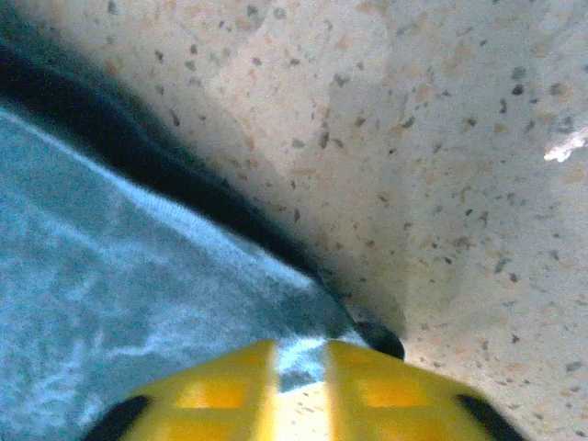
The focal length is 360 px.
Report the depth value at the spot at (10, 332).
16.3 cm
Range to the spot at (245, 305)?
10.3 cm
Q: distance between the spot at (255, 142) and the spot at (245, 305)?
4.8 cm
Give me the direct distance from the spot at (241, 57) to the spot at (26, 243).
10.3 cm
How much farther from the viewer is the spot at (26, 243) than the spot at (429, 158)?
5.2 cm
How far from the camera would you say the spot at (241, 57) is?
7.0 cm
